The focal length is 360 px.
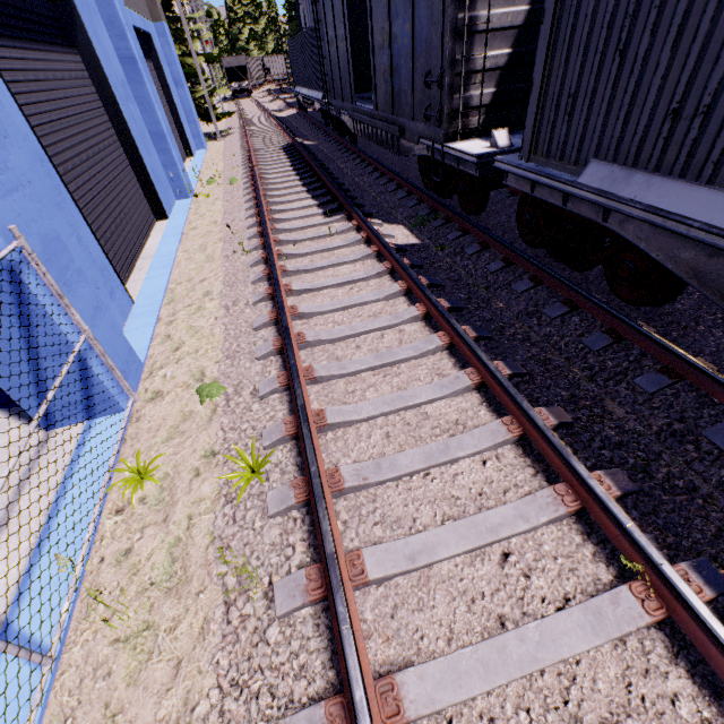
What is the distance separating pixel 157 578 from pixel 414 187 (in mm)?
9671

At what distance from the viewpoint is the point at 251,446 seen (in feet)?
11.9

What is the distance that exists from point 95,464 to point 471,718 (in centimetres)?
407

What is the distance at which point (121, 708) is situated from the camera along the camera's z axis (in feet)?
7.84

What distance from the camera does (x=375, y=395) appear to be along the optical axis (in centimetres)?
420

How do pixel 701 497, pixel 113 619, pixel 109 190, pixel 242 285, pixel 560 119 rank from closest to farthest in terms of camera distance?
1. pixel 113 619
2. pixel 701 497
3. pixel 560 119
4. pixel 242 285
5. pixel 109 190

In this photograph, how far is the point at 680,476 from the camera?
3182 millimetres

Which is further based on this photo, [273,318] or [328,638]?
[273,318]

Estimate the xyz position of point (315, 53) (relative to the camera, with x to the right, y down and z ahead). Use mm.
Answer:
(-2211, -14516, 17047)

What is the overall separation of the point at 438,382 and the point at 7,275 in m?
4.30

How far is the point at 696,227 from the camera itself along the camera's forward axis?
11.0ft

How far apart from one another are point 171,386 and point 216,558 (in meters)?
2.58

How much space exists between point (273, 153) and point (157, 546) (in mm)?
16886

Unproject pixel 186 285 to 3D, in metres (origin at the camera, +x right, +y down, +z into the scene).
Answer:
(-3.46, -1.50, 7.12)

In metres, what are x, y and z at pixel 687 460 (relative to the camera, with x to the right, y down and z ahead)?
(2.96, 0.90, 3.30)

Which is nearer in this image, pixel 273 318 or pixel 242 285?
pixel 273 318

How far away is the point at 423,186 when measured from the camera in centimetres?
1009

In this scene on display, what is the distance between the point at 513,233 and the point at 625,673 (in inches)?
266

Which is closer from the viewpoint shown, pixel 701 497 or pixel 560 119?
pixel 701 497

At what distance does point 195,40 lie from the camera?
66.6 ft

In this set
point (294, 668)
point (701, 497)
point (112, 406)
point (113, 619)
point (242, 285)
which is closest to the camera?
point (294, 668)

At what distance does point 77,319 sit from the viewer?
382cm

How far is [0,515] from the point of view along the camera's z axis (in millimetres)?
3545
